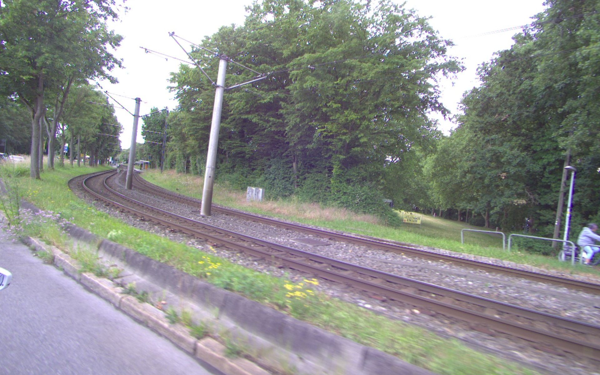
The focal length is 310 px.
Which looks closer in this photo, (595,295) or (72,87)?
(595,295)

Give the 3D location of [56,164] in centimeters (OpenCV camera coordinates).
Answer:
(-2624, -323, 3308)

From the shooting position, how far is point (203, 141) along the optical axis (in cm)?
2924

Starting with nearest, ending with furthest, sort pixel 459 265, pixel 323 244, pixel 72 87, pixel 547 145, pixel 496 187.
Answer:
pixel 459 265
pixel 323 244
pixel 547 145
pixel 496 187
pixel 72 87

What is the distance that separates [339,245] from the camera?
9.36 meters

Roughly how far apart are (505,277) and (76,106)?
44.7 m

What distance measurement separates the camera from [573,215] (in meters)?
15.0

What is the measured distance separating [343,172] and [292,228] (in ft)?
30.0

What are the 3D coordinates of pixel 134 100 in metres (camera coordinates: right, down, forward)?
(-12.96, -7.13, 23.89)

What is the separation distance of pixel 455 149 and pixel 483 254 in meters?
39.1

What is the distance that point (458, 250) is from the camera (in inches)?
432

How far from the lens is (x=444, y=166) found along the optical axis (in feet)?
166

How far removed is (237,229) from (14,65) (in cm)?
1132

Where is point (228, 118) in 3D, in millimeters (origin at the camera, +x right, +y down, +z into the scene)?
(-6301, -6464, 26763)

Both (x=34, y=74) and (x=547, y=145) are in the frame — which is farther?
(x=547, y=145)

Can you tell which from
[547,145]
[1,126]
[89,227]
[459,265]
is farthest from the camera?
[1,126]

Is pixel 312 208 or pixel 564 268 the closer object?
pixel 564 268

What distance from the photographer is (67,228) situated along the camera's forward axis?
594 centimetres

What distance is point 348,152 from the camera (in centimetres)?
2097

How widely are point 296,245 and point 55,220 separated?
5.47m

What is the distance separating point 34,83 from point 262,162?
14.5m

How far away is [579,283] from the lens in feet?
26.1

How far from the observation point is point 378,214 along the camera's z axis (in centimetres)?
1923
